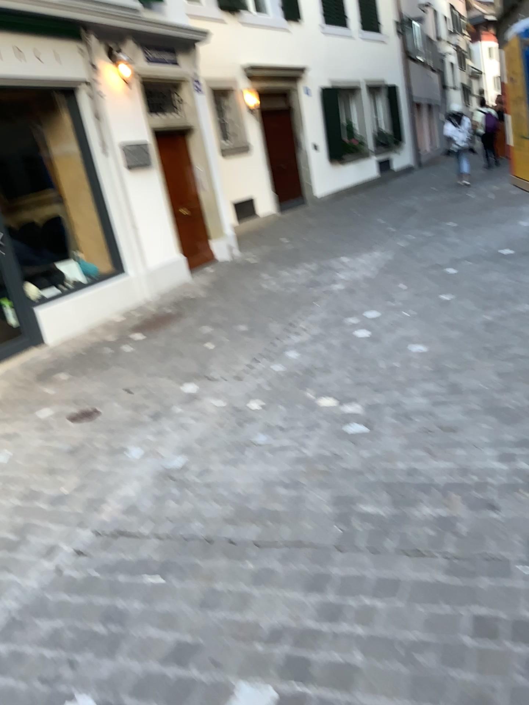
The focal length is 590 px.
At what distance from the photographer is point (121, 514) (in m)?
2.59

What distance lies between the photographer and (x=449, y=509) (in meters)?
2.06

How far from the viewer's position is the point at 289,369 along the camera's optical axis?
12.9ft

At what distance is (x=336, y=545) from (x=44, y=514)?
146 centimetres

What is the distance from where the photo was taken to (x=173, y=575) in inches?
82.2

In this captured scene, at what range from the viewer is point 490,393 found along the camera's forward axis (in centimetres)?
286

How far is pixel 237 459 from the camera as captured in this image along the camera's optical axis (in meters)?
2.84

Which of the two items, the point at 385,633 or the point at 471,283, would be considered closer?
the point at 385,633

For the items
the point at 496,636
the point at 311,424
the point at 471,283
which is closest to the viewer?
the point at 496,636

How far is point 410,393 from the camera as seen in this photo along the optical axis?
3.09 m

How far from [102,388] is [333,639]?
3103 mm

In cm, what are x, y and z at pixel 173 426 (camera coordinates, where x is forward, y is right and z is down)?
(342, -52, 48)

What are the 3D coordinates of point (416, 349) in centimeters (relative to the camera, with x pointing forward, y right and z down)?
(371, 96, 3)

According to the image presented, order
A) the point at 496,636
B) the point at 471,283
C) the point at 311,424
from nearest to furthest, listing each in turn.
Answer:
the point at 496,636 < the point at 311,424 < the point at 471,283

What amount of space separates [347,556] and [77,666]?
898 mm

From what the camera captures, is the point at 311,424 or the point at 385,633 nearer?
the point at 385,633

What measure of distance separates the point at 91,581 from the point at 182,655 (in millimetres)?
622

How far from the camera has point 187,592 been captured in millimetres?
1981

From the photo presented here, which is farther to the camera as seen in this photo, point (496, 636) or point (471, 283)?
point (471, 283)

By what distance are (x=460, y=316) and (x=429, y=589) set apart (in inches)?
106

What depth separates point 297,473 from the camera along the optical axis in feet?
8.42

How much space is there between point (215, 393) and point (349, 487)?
1609mm

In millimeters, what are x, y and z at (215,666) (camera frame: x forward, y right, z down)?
(1635, -134, 893)
